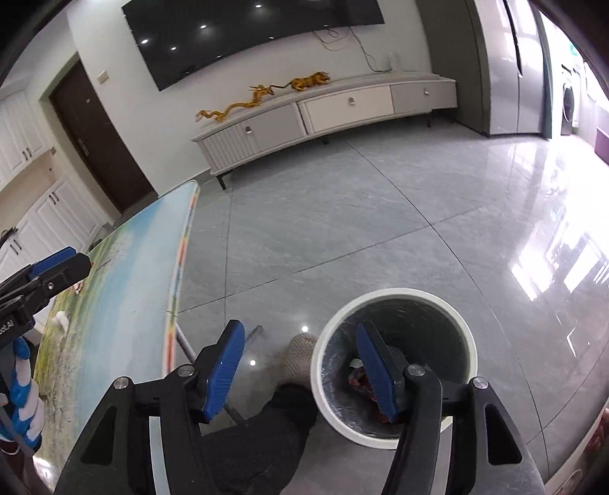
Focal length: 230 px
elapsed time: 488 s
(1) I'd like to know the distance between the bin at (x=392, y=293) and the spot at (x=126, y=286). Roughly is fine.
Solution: 16 inches
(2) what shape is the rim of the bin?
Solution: the rim is round.
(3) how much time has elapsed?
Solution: 488 seconds
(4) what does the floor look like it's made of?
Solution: it looks like shiny grey tile.
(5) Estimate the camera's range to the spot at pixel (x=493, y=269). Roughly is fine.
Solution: 23 inches
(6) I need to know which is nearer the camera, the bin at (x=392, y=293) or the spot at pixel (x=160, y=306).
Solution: the spot at pixel (x=160, y=306)
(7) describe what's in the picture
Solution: a gripper with blue pads is held over a living room floor near a lined trash bin, with a colorful table on the left and a tv above a low cabinet in the back.
